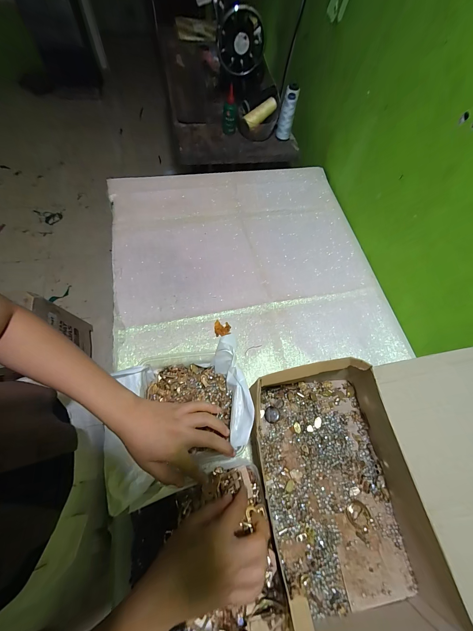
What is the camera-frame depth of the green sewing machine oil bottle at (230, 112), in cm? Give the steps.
Edges: (231, 82), (230, 134)
Actual size parallel to the image plane ≈ 15.7 cm
Size in the image = √((231 − 230)² + (134 − 82)²) = 52 px
Focal length ≈ 250 px
Distance = focal length × actual size ÷ size in the image = 250 × 15.7 ÷ 52 = 75.5 cm
